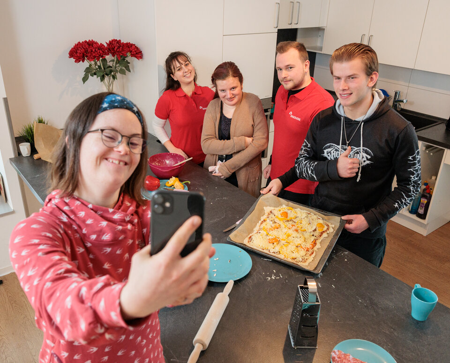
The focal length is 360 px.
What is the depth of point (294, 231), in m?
1.597
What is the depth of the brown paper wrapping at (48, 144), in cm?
240.6
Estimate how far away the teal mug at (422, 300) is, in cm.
120.6
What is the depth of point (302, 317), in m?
1.101
